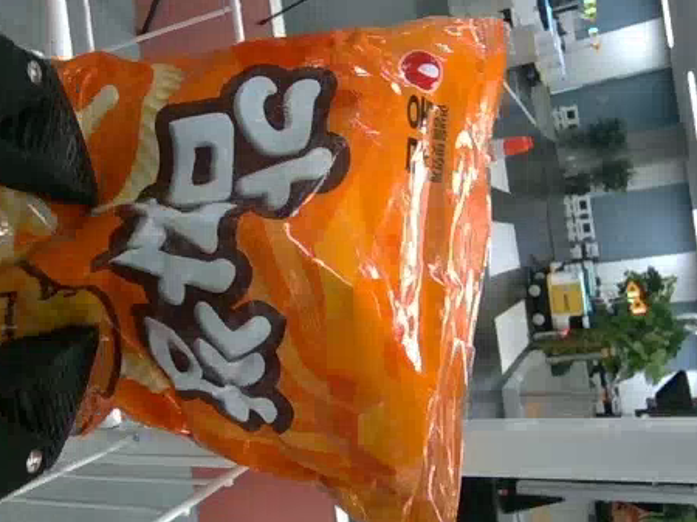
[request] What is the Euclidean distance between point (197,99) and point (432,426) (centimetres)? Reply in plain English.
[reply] That's roughly 11.2 centimeters.
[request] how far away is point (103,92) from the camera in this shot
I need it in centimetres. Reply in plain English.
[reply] Roughly 18.4 centimeters from the viewpoint.
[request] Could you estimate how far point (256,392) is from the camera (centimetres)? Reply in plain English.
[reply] I'd estimate 16.9 centimeters.
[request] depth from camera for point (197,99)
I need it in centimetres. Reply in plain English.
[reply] 17.5 centimeters or so.
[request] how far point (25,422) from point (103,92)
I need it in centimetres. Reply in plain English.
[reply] Approximately 10.7 centimeters.
